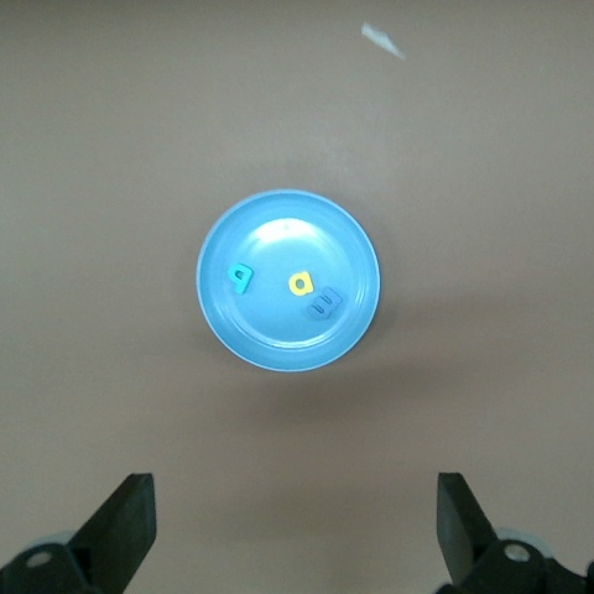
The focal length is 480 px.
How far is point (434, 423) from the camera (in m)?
0.565
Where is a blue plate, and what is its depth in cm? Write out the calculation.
Location: (287, 262)
Edges: (197, 280), (379, 280)
Span in the image = 379 − 197 = 182 px
True span ≈ 19.6 cm
Distance from the camera = focal length × true span ÷ span in the image = 480 × 19.6 ÷ 182 = 51.7 cm
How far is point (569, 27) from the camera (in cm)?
49.7
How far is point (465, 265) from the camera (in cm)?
53.7
